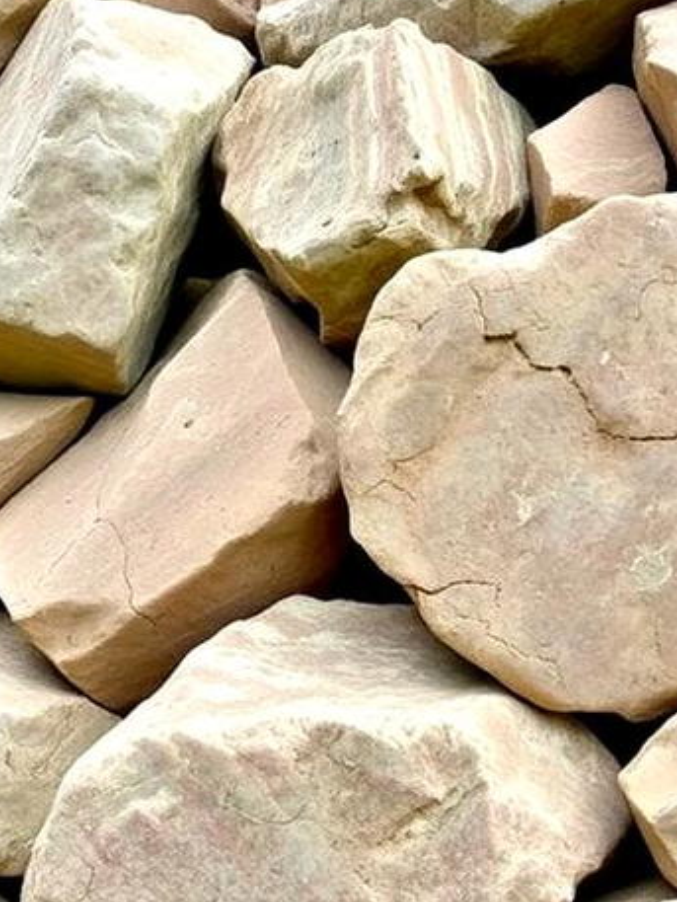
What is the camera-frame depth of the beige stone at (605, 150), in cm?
205.9
